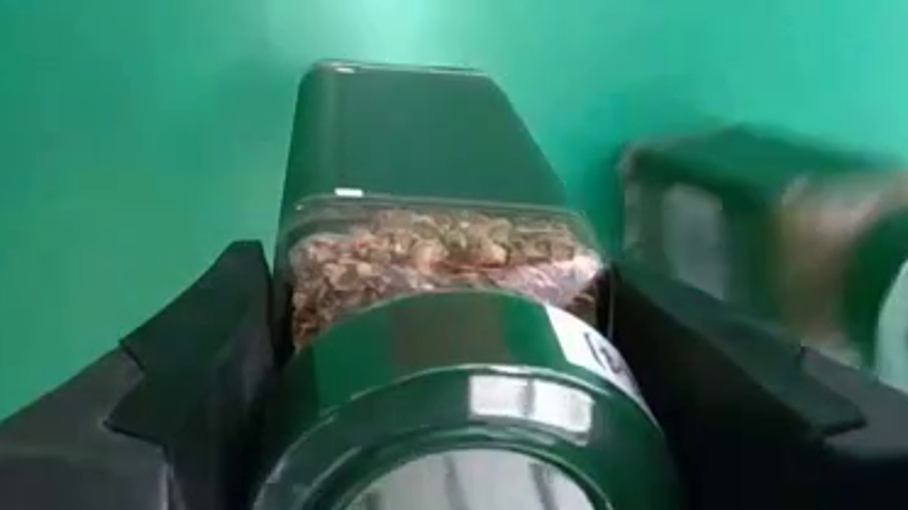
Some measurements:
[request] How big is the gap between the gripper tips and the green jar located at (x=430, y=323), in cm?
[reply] Approximately 3.2 cm.
